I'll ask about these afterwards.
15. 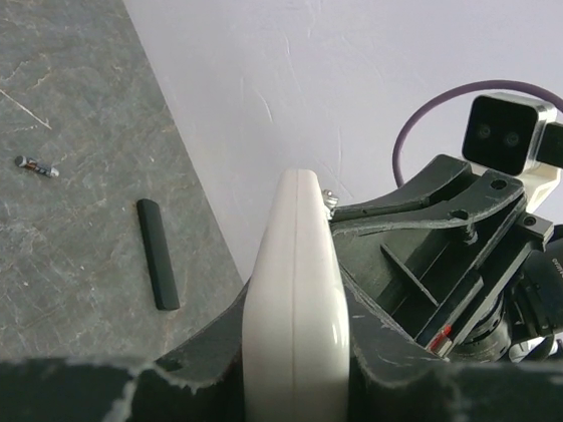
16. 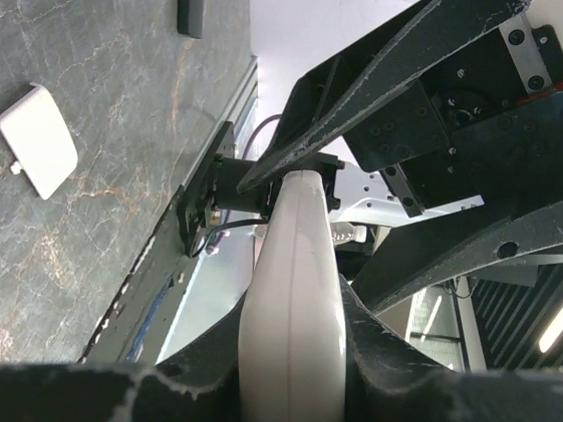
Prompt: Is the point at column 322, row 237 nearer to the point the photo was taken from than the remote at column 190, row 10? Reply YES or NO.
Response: YES.

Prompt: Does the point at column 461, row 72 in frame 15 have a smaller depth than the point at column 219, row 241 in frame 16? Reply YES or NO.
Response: NO.

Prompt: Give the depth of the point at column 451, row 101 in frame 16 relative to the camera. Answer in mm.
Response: About 185 mm.

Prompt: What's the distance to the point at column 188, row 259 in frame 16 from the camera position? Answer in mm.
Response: About 475 mm.

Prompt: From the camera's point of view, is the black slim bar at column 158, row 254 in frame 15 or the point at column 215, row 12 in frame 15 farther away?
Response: The point at column 215, row 12 in frame 15.

